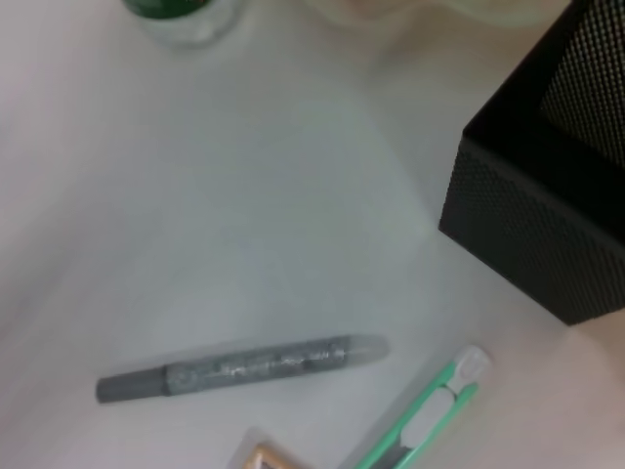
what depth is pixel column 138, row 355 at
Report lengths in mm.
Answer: 276 mm
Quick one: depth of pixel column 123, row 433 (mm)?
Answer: 268 mm
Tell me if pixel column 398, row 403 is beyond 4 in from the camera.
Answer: yes
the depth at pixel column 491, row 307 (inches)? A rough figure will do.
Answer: 10 in
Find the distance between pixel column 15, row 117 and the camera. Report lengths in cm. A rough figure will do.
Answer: 32 cm
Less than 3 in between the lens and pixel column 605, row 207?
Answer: no
